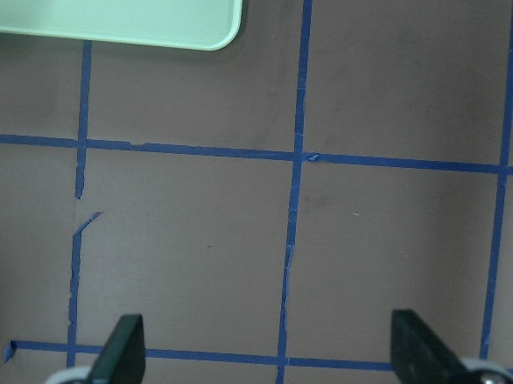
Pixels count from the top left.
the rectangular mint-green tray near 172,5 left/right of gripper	left
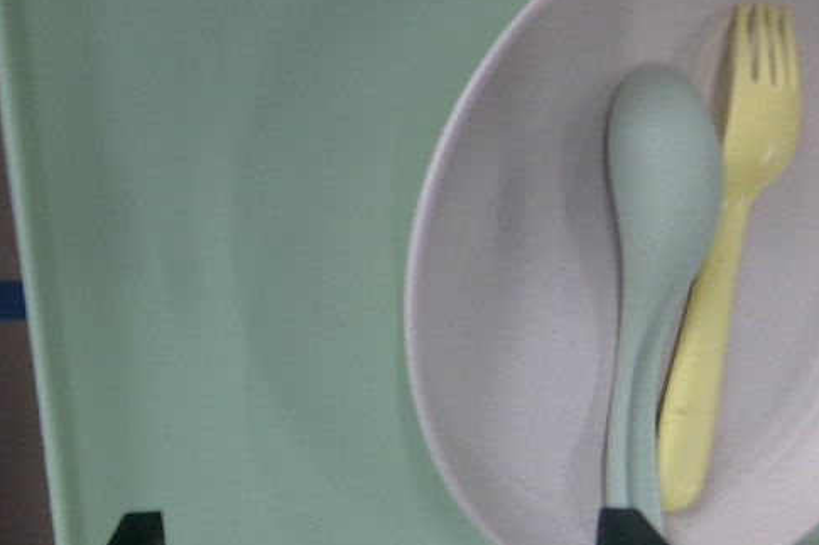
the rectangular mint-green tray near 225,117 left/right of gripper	left
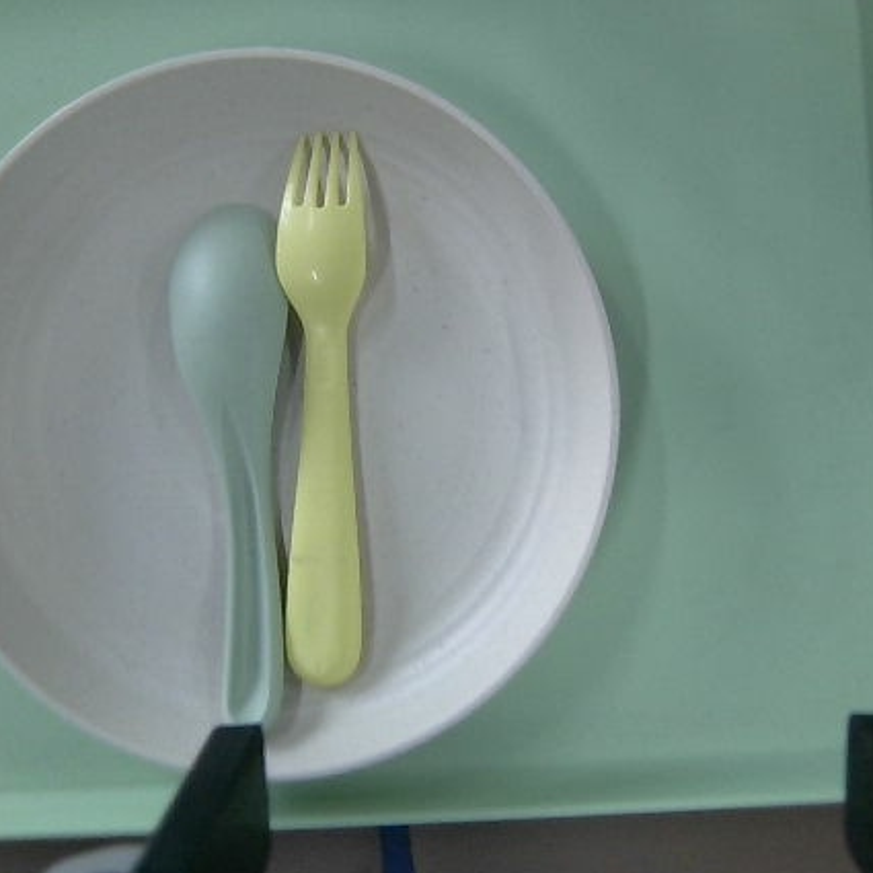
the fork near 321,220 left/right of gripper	left
